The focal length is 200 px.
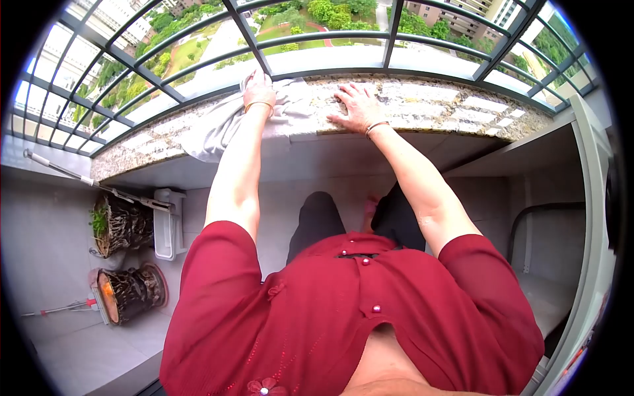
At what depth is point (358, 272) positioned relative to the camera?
0.746 ft

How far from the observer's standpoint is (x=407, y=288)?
18.7 cm

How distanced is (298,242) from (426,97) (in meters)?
0.57

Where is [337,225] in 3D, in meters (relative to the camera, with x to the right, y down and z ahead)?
(0.094, 0.072, 0.673)

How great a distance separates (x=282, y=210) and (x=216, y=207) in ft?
2.71

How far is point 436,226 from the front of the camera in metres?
0.27

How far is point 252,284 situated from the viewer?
0.644 feet

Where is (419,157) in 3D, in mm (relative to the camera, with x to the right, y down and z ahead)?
(198, -84, 323)

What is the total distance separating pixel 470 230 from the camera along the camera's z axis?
0.738 feet

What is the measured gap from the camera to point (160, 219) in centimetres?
105.4

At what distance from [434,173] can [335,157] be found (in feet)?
2.26

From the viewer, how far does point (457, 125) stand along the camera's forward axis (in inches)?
15.60

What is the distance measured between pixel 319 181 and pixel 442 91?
0.73 meters

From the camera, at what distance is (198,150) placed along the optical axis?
49.6 centimetres

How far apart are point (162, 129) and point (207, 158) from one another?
0.786 ft

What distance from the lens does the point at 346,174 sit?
1018 millimetres

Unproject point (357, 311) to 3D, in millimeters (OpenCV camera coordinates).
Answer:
(47, 106, 177)

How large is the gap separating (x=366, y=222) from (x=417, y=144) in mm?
439
